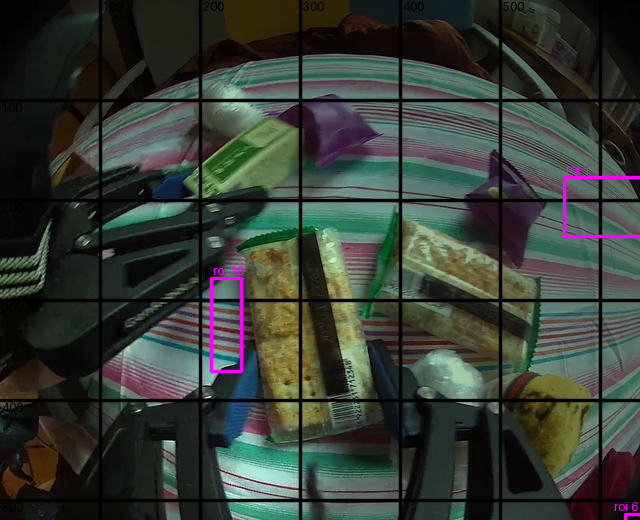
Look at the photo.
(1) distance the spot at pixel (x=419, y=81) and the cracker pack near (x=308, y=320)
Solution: 13 inches
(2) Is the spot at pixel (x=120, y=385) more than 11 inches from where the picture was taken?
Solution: no
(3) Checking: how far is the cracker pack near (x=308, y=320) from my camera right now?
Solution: 4 inches
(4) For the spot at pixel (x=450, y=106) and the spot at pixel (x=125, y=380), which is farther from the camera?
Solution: the spot at pixel (x=450, y=106)
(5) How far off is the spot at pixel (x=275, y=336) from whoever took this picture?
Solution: 4 inches
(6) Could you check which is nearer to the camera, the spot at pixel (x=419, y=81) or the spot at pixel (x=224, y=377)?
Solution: the spot at pixel (x=224, y=377)
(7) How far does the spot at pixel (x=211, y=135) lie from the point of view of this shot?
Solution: 9 inches
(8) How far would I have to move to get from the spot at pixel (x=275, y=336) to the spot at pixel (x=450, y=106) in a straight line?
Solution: 12 inches
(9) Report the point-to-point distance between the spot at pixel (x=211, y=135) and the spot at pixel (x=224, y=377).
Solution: 10 inches
